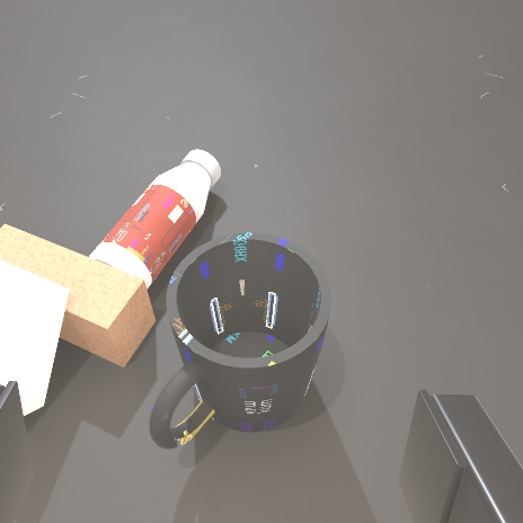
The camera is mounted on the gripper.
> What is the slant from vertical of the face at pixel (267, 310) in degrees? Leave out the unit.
4
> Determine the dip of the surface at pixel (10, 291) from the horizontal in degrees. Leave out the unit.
41
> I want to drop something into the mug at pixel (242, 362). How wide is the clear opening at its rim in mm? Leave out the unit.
69
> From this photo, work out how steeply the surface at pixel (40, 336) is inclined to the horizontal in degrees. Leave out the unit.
90
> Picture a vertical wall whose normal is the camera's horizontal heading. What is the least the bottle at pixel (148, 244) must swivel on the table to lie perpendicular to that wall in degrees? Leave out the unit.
25
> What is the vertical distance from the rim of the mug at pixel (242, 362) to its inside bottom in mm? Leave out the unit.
83
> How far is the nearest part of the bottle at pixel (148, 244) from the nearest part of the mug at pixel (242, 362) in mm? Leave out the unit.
48
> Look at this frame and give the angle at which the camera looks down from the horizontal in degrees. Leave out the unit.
51
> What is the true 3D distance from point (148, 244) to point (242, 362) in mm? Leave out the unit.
137
